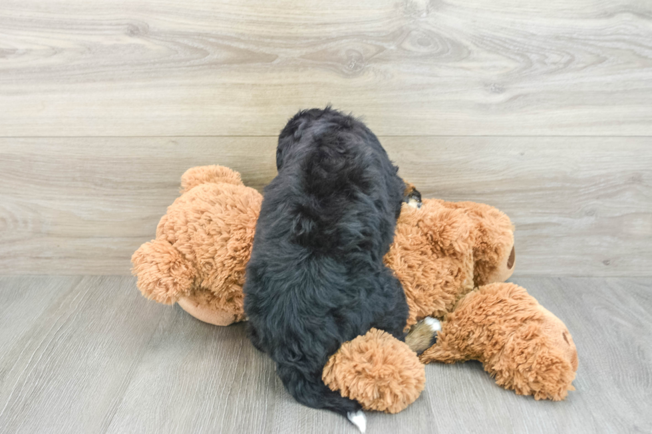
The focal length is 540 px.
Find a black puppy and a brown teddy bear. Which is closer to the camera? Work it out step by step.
Black puppy: pixel (323, 253), depth ≈ 50.8 cm
Brown teddy bear: pixel (421, 262), depth ≈ 58.4 cm
Compare the depths: 50.8 < 58.4
Closer to the camera: black puppy
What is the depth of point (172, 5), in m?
0.650
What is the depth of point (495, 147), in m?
0.697
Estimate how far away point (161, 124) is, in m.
0.698
